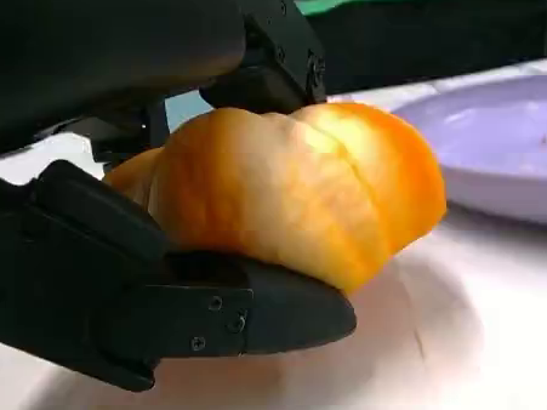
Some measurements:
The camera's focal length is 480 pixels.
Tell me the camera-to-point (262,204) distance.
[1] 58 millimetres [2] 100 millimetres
[2] 100 millimetres
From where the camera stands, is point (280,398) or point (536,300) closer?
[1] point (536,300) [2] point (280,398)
[2] point (280,398)
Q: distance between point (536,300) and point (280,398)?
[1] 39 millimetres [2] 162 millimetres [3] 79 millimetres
[3] 79 millimetres
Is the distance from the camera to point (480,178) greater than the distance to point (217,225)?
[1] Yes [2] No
[1] Yes
